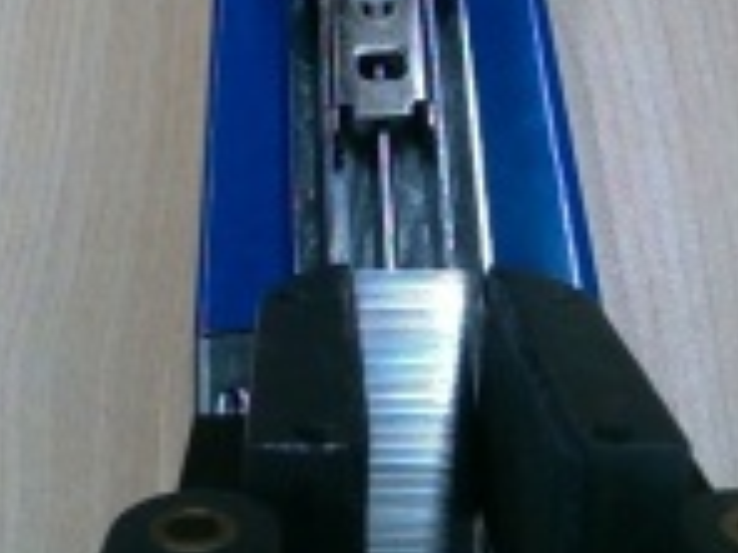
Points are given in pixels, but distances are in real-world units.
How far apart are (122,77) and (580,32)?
7.4 cm

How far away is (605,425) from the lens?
0.076 meters

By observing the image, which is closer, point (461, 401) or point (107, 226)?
point (461, 401)

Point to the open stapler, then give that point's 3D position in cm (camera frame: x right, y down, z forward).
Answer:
(386,117), at (0.2, -2.0, 13.9)

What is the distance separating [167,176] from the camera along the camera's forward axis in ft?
0.558

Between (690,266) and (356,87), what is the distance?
0.058 m

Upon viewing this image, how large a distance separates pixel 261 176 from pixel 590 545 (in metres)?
0.092

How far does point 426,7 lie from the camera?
14.4 centimetres

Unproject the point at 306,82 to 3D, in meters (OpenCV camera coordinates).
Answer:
(-0.009, -0.027, 0.150)

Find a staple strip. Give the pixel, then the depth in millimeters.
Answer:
(421, 450), 99 millimeters

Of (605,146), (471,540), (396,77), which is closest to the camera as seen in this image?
(471,540)

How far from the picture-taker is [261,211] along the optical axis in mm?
154

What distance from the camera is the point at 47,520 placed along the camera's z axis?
0.506 ft

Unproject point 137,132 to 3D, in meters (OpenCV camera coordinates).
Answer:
(-0.037, -0.023, 0.173)

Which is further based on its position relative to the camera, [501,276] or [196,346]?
[196,346]

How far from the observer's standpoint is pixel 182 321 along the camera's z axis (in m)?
0.163

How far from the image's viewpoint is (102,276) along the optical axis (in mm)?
165

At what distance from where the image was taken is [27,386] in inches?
6.32

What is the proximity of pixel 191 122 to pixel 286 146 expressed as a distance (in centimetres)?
2.6
